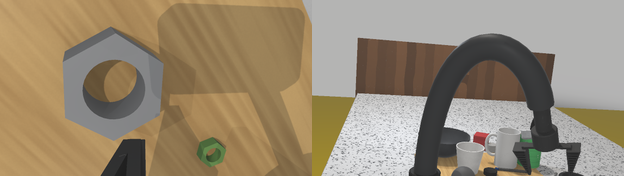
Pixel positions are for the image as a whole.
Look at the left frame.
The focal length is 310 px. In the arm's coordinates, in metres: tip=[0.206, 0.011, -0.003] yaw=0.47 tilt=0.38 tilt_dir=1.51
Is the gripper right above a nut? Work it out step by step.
Nut: at (214, 157)
Where the gripper would land: (217, 88)
Offset right in the picture ≈ -0.001 m
Offset up in the picture ≈ -0.039 m
Picture right, in the arm's axes = (cos(yaw), sin(yaw)) = (cos(0.47), sin(0.47)) = (0.892, 0.453)
Picture up, in the arm's axes = (-sin(yaw), cos(yaw)) = (-0.453, 0.892)
Move = offset right × picture right + offset up × picture up = -0.001 × (0.892, 0.453) + (-0.039) × (-0.453, 0.892) = (0.017, -0.035) m
New position = tip + move = (0.206, 0.011) + (0.017, -0.035) = (0.223, -0.024) m
Distance to move = √(0.017² + (-0.035)²) = 0.039 m
Lined up (within 0.02 m)? 0.039 ≥ 0.02, so no
